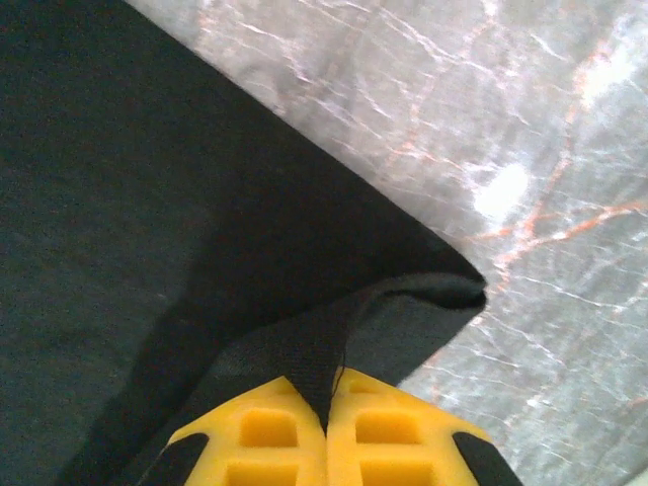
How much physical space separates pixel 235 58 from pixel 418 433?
0.12 meters

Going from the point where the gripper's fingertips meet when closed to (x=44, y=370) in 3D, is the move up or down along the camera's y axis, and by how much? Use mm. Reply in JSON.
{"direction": "down", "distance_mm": 18}

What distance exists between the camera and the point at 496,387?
174 millimetres

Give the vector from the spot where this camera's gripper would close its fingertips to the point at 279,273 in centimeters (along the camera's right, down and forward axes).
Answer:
(-1.8, -2.2, 5.5)

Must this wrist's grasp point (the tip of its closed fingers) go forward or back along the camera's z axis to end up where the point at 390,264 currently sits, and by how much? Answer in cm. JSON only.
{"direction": "forward", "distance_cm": 5.4}

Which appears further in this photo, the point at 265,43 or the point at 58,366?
the point at 58,366

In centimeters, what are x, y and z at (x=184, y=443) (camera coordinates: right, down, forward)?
(-2.2, 3.1, 6.0)

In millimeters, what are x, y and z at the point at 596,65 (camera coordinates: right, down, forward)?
(89, -58, 129)

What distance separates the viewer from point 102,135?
0.13 meters

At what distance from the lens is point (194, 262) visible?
14.7cm

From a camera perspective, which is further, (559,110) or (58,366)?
(58,366)

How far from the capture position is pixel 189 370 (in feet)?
0.53

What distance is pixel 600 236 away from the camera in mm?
151

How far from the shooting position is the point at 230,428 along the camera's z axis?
0.213ft

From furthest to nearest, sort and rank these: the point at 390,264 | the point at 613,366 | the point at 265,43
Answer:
1. the point at 613,366
2. the point at 390,264
3. the point at 265,43

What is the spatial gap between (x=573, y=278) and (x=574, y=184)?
0.04 m

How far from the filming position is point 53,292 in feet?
0.49

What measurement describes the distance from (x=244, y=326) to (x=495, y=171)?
11.1 cm

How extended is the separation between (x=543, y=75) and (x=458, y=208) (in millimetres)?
51

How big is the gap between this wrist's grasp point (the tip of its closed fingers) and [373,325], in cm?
5.6

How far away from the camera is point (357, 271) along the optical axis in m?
0.15

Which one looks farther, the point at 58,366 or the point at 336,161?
the point at 58,366

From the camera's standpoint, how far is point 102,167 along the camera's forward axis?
0.443 feet

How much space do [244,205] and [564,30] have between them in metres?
0.12

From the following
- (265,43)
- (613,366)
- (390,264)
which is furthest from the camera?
(613,366)

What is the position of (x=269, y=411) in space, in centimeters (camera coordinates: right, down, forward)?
(-1.0, 3.1, 7.1)

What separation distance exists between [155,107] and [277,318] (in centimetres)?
8.6
